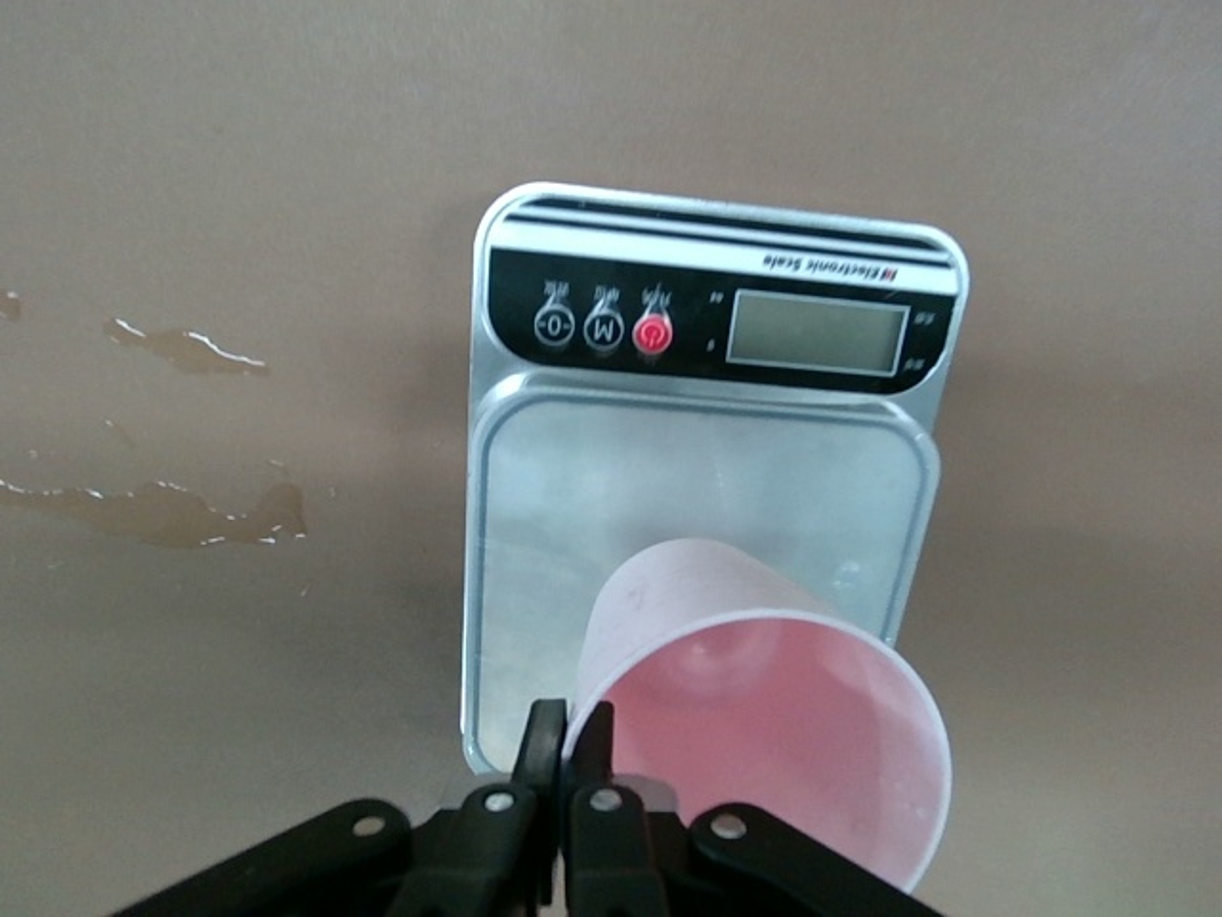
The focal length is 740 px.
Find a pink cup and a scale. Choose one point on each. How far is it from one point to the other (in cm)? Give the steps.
Pink cup: pixel (753, 698), depth ≈ 22.4 cm
Scale: pixel (697, 367), depth ≈ 22.4 cm
Difference across the image ≈ 10.2 cm
Depth difference = 22.4 - 22.4 = 0.0 cm
Straight-line distance = sqrt(difference across the image^2 + depth difference^2) = sqrt(10.2^2 + 0.0^2) = 10.2 cm
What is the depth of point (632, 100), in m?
0.215
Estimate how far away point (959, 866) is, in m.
0.339
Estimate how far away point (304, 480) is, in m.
0.249
